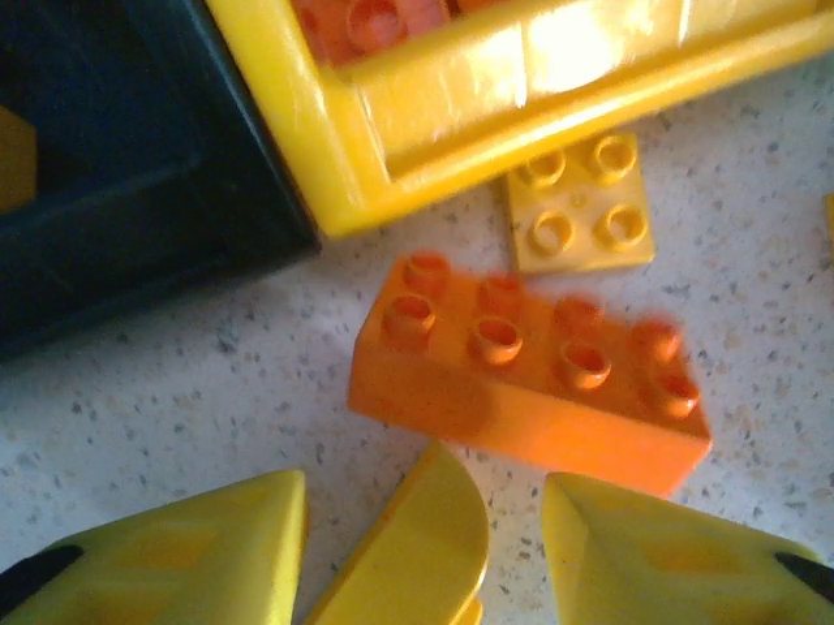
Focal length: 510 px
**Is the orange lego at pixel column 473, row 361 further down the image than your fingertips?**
no

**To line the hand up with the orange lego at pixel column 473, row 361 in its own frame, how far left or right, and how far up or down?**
right 9 mm, up 23 mm

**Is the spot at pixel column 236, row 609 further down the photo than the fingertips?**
yes

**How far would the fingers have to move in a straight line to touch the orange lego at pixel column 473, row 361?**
27 mm

